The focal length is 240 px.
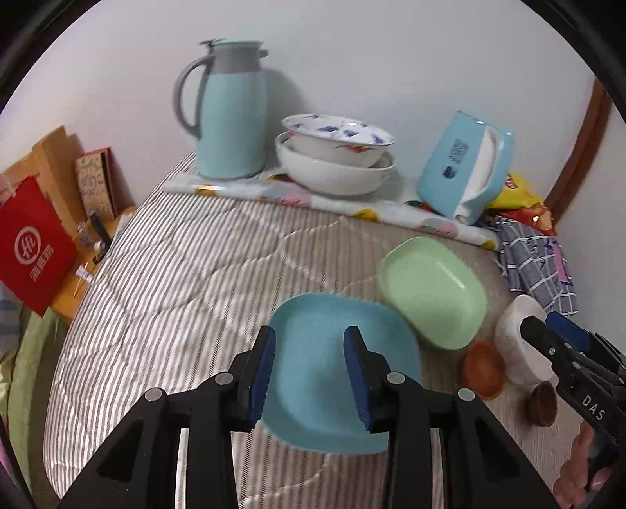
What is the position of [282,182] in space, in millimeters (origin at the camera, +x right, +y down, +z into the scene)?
(-45, -148, 376)

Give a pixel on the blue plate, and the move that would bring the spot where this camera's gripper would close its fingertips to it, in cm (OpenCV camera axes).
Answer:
(333, 376), offset (2.2, 6.0, 7.4)

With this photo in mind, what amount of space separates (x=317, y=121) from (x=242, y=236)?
0.27 metres

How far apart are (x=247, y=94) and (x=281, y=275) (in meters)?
0.27

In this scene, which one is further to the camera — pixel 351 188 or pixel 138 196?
pixel 138 196

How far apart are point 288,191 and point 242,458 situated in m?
0.34

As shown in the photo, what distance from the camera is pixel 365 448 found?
146mm

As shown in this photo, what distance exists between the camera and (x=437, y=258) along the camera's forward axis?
30.3 centimetres

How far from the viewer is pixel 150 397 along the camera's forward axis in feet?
0.20

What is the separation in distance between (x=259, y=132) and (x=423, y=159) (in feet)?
1.15

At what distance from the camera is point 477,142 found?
277 millimetres

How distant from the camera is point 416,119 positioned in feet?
1.26

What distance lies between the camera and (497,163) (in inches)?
9.55

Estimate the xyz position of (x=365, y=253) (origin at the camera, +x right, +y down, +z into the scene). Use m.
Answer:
(0.074, -0.025, 0.311)

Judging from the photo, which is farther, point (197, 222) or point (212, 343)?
point (197, 222)

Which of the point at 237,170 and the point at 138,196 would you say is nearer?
the point at 237,170

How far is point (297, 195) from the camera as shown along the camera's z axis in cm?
33.9

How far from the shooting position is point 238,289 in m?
0.26
